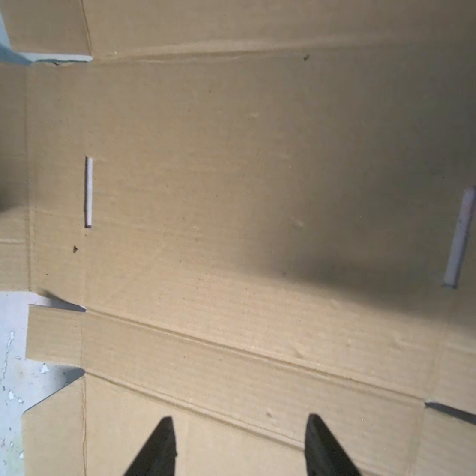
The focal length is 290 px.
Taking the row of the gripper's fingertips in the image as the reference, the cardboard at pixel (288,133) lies above it.
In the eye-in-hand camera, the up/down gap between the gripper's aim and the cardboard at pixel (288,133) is 3.1 in up.
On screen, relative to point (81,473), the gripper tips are higher.
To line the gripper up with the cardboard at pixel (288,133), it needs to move 1.0 in right.
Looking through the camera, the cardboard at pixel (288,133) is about 5.5 in away.
